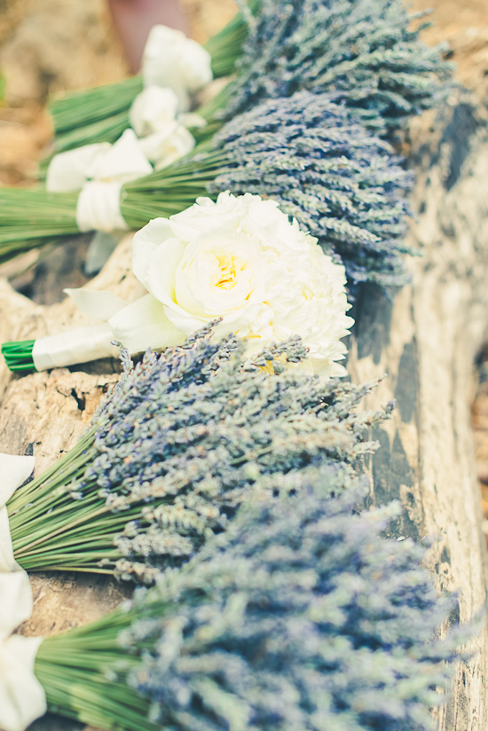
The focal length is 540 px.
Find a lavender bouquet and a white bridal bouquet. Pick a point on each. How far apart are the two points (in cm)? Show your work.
Lavender bouquet: pixel (183, 456), depth ≈ 32.5 cm
White bridal bouquet: pixel (220, 286), depth ≈ 37.4 cm
Offset across the image ≈ 11.1 cm
Depth offset = 37.4 - 32.5 = 4.9 cm
Distance = sqrt(offset across the image^2 + depth offset^2) = sqrt(11.1^2 + 4.9^2) = 12.1 cm
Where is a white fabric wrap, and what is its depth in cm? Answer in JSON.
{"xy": [99, 179], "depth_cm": 53.0}
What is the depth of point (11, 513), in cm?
35.6
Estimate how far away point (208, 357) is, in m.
0.348
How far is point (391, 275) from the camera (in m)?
0.481
